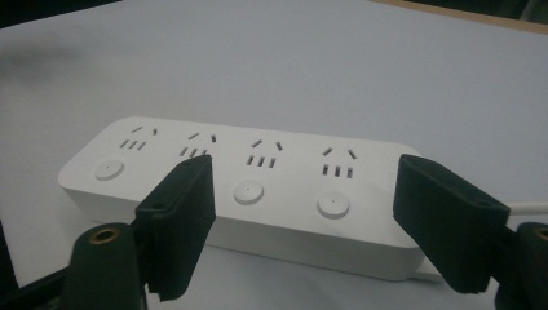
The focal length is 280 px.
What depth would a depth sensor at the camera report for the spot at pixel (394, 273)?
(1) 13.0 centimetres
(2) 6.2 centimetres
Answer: (1) 13.0 centimetres
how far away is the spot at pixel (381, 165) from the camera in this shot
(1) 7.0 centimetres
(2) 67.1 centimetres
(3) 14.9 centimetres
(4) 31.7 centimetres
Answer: (3) 14.9 centimetres
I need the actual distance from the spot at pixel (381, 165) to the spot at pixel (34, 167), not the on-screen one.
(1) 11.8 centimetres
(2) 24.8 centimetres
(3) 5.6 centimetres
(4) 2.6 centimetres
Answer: (2) 24.8 centimetres
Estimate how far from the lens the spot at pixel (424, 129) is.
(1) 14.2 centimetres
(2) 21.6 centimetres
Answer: (2) 21.6 centimetres
